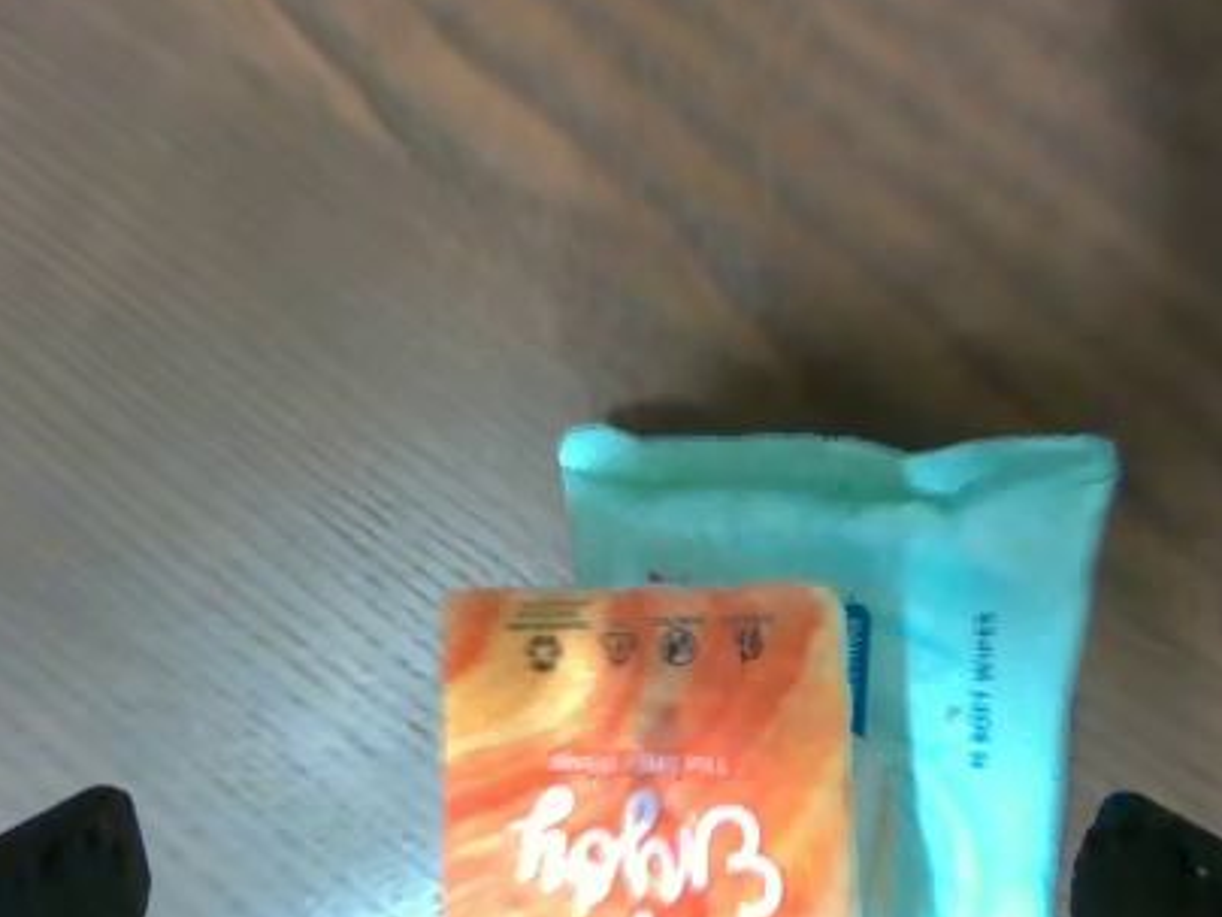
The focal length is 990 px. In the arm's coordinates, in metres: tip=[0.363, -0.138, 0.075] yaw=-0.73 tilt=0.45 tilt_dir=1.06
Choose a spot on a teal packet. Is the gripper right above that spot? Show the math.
Teal packet: at (948, 534)
Going straight down, the gripper lands at: (612, 783)
Gap right in the image ≈ 0.045 m
Gap up in the image ≈ 0.029 m
Image right, in the arm's axes = (cos(yaw), sin(yaw)) = (cos(-0.73), sin(-0.73)) = (0.745, -0.667)
Image up, in the arm's axes = (-sin(yaw), cos(yaw)) = (0.667, 0.745)
Move = gap right × image right + gap up × image up = 0.045 × (0.745, -0.667) + 0.029 × (0.667, 0.745) = (0.053, -0.008) m
Goal = tip + move = (0.363, -0.138) + (0.053, -0.008) = (0.416, -0.146) m
Length of the move = √(0.053² + (-0.008)²) = 0.054 m
Lined up (within 0.02 m)? 0.054 ≥ 0.02, so no
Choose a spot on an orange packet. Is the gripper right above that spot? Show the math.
Orange packet: at (651, 897)
Going straight down, the gripper lands at: (612, 783)
Gap right in the image ≈ 0.005 m
Gap up in the image ≈ -0.012 m
Image right, in the arm's axes = (cos(yaw), sin(yaw)) = (cos(-0.73), sin(-0.73)) = (0.745, -0.667)
Image up, in the arm's axes = (-sin(yaw), cos(yaw)) = (0.667, 0.745)
Move = gap right × image right + gap up × image up = 0.005 × (0.745, -0.667) + (-0.012) × (0.667, 0.745) = (-0.004, -0.012) m
Goal = tip + move = (0.363, -0.138) + (-0.004, -0.012) = (0.359, -0.150) m
Length of the move = √((-0.004)² + (-0.012)²) = 0.013 m
Lined up (within 0.02 m)? 0.013 < 0.02, so yes
